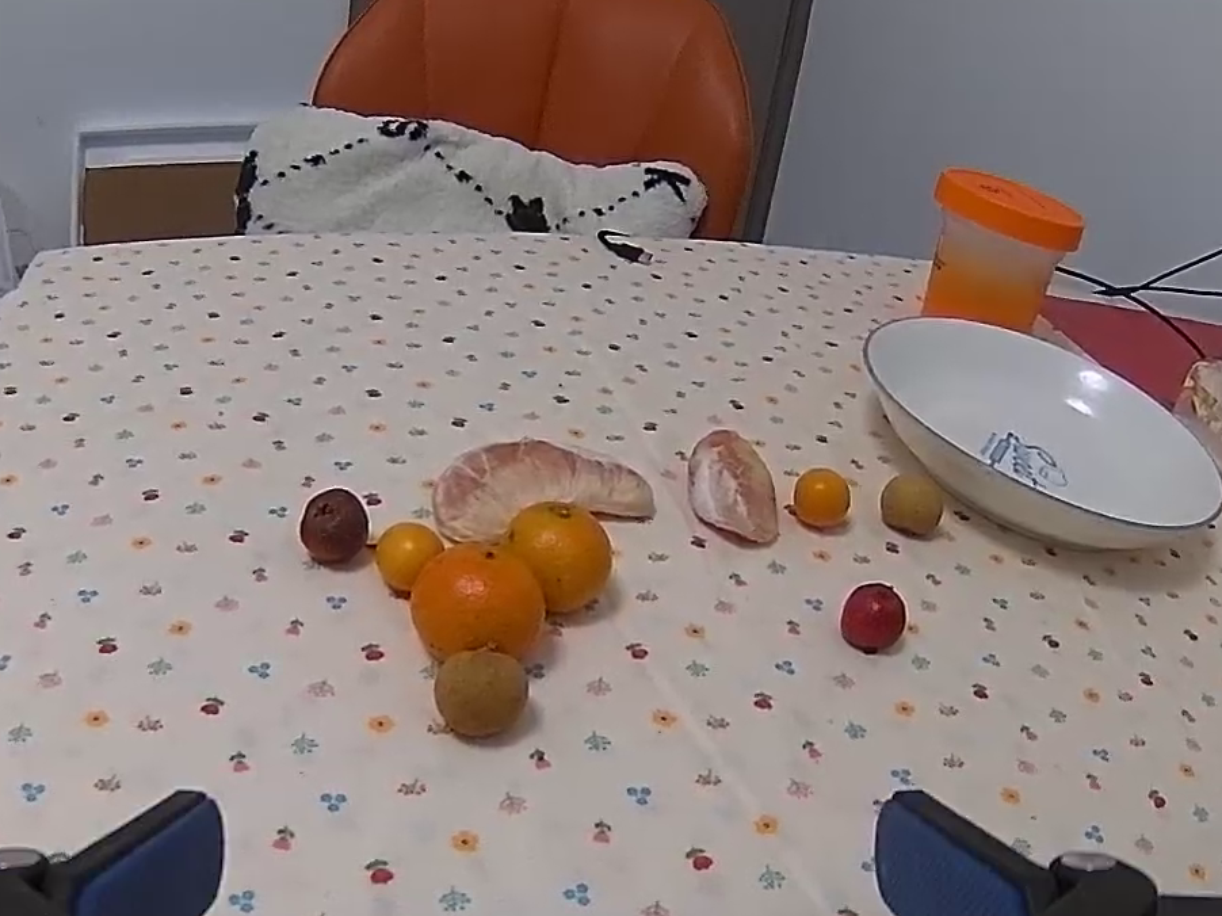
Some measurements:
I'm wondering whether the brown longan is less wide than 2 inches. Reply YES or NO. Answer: YES
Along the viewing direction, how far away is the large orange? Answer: around 11.9 inches
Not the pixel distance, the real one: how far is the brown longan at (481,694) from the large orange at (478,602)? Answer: around 1.2 inches
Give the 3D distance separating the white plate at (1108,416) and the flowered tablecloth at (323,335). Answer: around 16.9 inches
